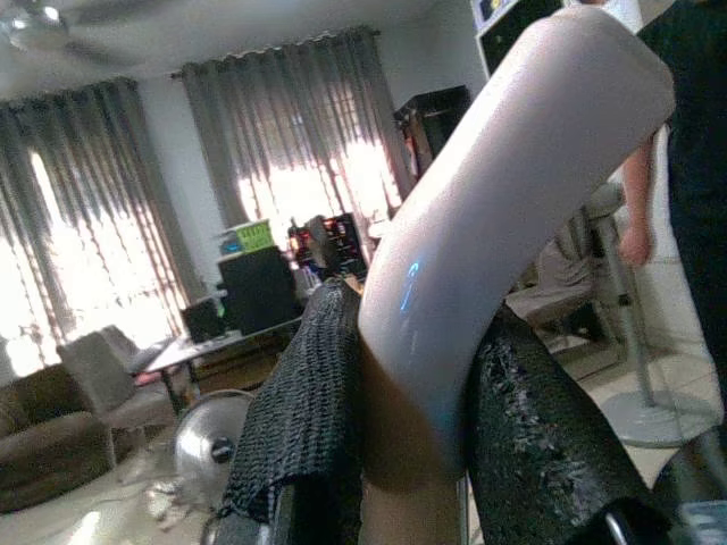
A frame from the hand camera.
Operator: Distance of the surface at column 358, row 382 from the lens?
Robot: 76 mm
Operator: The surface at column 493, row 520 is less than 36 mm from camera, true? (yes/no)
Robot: no
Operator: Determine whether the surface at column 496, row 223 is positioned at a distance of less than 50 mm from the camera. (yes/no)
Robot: no
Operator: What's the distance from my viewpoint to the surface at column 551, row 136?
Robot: 70 mm
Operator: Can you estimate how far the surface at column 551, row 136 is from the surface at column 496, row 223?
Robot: 16 mm
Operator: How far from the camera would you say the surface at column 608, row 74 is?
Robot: 68 mm
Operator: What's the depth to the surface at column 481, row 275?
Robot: 70 mm
